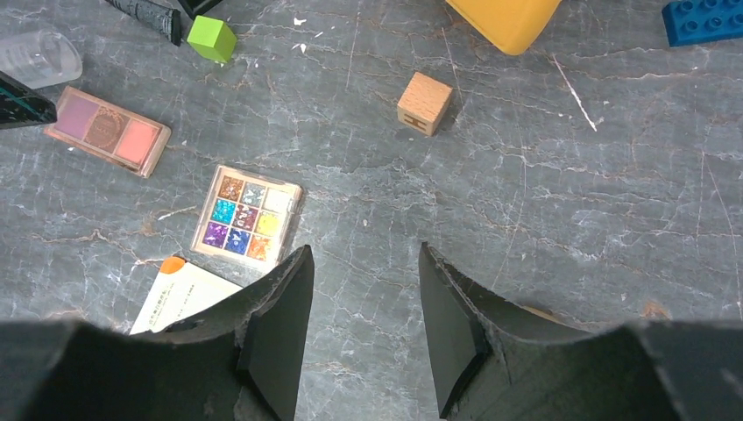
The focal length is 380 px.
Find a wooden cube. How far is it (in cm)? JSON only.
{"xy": [425, 103], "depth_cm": 26.9}
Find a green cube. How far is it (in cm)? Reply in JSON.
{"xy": [211, 39], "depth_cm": 30.1}
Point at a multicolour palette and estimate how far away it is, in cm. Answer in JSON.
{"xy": [247, 217], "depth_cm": 29.6}
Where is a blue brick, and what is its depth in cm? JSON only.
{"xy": [705, 19], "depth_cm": 27.7}
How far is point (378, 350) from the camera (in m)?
0.276
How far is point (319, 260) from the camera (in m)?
0.291
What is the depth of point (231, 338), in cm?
6.3
